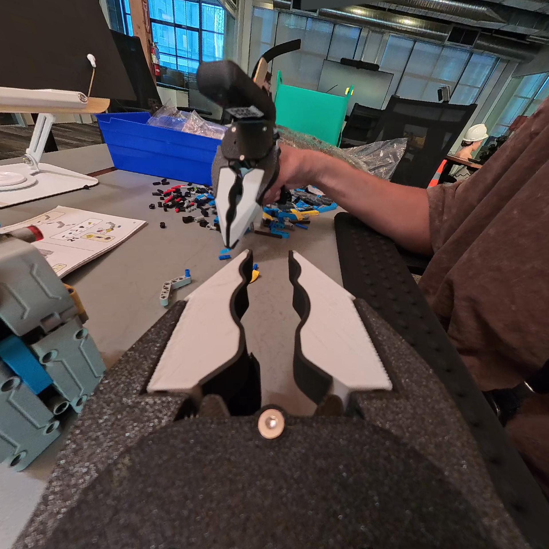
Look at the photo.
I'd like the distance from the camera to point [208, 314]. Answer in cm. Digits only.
8.6

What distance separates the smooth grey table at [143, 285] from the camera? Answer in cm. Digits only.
25.0

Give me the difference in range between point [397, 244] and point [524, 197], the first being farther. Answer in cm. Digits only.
21.7

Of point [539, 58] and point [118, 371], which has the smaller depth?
point [118, 371]

